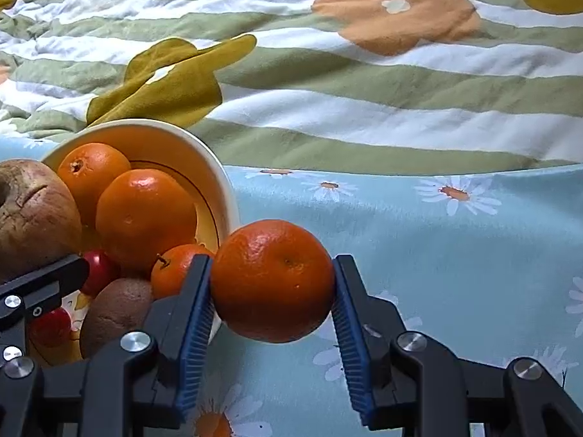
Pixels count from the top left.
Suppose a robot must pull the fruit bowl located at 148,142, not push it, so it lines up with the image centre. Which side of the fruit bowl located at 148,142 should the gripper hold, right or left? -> Right.
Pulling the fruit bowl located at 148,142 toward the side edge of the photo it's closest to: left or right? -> Left.
